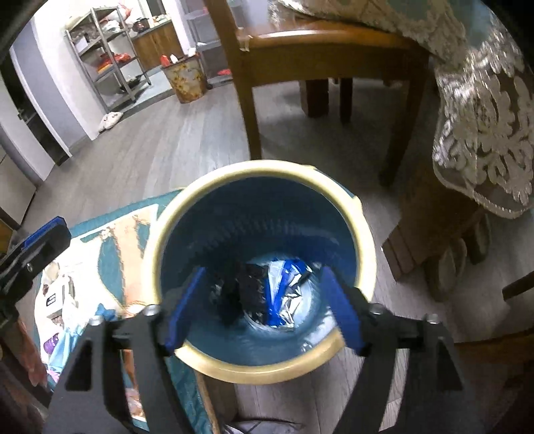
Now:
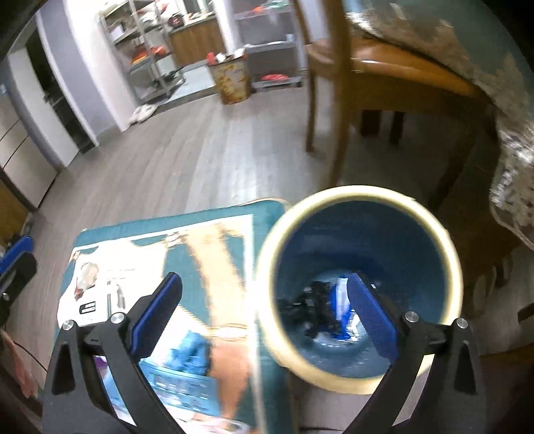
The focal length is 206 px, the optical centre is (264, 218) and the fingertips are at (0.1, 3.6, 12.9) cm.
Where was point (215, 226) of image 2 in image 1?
[132, 217]
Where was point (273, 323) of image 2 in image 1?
[153, 302]
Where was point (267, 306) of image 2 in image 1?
[150, 286]
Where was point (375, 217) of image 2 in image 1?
[283, 194]
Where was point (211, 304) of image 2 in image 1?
[125, 285]
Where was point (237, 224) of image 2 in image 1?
[147, 214]
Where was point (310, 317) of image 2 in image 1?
[235, 304]
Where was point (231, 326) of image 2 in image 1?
[136, 303]
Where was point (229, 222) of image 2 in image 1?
[142, 212]
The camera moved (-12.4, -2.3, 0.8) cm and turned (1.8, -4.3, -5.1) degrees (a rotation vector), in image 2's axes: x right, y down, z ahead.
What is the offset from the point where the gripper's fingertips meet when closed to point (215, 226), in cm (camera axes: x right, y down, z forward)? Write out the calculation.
Match in image 1: (132, 217)
Lens distortion: too large to triangulate
Estimated depth ≈ 30.4 cm
Right of the camera ≈ -7.5 cm
Down from the camera ≈ 1.2 cm
Offset = (right, down, depth) - fingertips = (-7.5, 1.2, 30.4) - (0.1, 3.6, 12.9) = (-7.6, -2.4, 17.5) cm
If I closed now, would that point be between the fingertips? no
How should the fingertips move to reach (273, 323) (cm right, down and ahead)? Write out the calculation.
Match in image 1: (153, 302)
Lens distortion: too large to triangulate
Estimated depth ≈ 18.7 cm
Right of the camera ≈ 0.9 cm
Down from the camera ≈ 10.5 cm
Offset = (right, down, depth) - fingertips = (0.9, 10.5, 18.7) - (0.1, 3.6, 12.9) = (0.8, 6.9, 5.8) cm
If I closed now, would that point be between the fingertips? no
